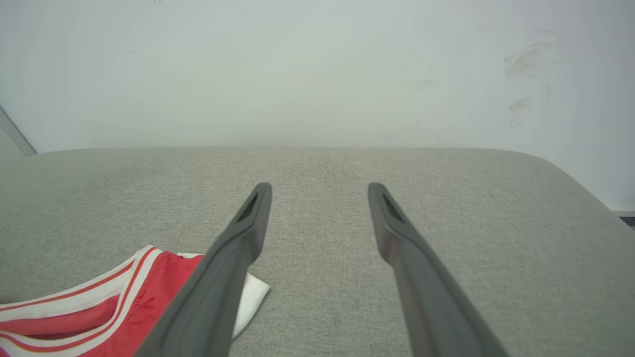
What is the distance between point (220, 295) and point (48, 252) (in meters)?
0.339

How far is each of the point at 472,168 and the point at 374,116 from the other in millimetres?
259

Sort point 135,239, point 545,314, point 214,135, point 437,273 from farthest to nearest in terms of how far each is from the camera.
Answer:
point 214,135 → point 135,239 → point 545,314 → point 437,273

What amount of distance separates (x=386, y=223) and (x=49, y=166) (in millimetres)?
639

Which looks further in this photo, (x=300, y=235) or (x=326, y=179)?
(x=326, y=179)

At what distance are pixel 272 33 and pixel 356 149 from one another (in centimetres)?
29.5

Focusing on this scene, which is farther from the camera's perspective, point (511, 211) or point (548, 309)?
point (511, 211)

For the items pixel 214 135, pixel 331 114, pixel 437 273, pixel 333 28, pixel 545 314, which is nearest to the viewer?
pixel 437 273

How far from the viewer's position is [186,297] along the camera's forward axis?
59 mm

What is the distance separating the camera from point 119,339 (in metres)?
0.167

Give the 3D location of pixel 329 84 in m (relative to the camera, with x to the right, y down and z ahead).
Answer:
(0.030, -0.199, 0.528)

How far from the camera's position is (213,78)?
21.57 inches

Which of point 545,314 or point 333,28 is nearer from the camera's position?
point 545,314

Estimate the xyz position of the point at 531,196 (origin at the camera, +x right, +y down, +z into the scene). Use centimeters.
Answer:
(27.0, 2.6, 29.4)

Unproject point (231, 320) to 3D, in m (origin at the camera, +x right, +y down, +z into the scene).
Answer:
(-0.023, 0.040, 0.066)

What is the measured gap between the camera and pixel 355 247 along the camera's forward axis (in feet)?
0.790

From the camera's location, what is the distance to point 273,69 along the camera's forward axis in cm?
52.2

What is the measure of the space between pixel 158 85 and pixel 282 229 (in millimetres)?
537

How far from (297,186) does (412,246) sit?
25.8 cm

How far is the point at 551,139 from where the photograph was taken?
537mm

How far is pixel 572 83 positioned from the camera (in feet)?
1.536

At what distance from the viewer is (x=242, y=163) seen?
38.9 cm

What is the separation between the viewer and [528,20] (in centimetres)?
42.1
